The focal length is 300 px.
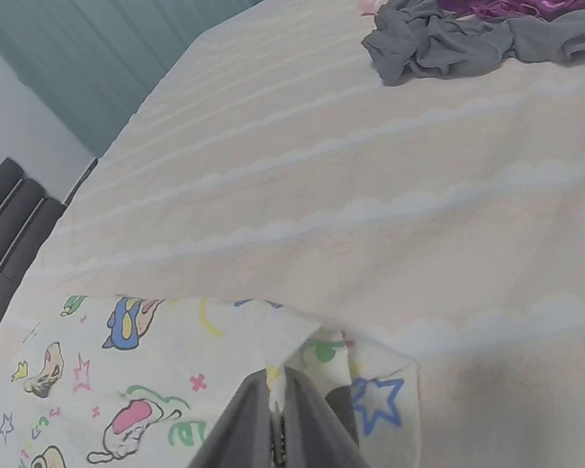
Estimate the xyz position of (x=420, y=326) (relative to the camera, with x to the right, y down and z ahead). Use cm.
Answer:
(5.7, 4.1, 12.7)

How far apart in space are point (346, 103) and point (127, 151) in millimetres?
402

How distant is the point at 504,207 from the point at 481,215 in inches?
0.53

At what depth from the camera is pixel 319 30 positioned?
16.82 inches

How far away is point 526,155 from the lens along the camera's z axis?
0.15 m

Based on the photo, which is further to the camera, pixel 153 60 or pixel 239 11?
pixel 153 60

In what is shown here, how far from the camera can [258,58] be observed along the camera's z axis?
0.46 m

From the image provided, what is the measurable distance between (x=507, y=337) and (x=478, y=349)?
0.01 meters

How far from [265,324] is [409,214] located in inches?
3.94

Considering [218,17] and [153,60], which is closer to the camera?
[218,17]

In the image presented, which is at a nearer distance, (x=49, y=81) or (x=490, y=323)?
(x=490, y=323)

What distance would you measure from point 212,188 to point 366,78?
182 mm

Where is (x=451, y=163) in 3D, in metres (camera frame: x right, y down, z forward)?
(0.097, -0.041, 0.171)

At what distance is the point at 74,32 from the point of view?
121.6 centimetres

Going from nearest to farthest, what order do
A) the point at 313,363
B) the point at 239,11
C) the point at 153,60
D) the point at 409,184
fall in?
the point at 313,363 → the point at 409,184 → the point at 239,11 → the point at 153,60

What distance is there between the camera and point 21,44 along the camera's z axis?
3.913ft

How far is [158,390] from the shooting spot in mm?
123

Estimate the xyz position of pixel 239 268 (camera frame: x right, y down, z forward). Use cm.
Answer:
(-3.4, 2.2, 19.3)

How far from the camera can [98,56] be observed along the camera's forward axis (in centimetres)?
136.1

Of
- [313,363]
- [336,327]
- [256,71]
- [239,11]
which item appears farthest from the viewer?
[239,11]

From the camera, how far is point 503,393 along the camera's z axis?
9.7 cm

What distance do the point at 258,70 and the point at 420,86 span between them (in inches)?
10.77

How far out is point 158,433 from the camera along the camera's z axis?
0.11 m
